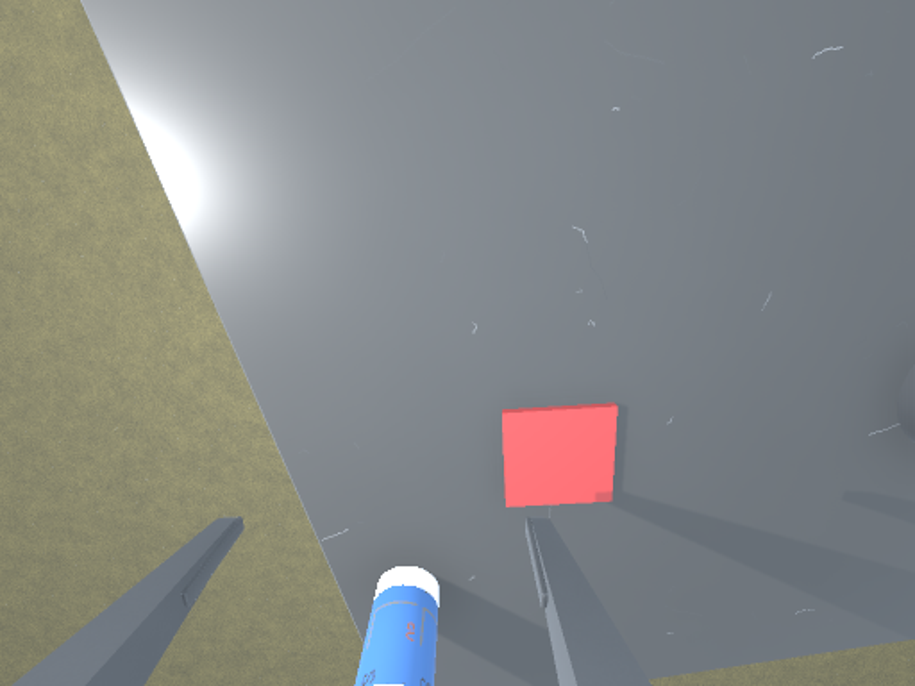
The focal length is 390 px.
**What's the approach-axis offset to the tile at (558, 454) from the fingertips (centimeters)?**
about 9.8 cm

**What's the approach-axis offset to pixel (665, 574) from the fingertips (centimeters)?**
about 10.4 cm

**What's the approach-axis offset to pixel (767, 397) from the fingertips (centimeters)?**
about 10.3 cm

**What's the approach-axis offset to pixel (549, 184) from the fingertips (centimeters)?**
about 10.2 cm

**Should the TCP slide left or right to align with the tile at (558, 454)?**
right

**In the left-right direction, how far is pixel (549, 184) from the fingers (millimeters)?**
right 73 mm

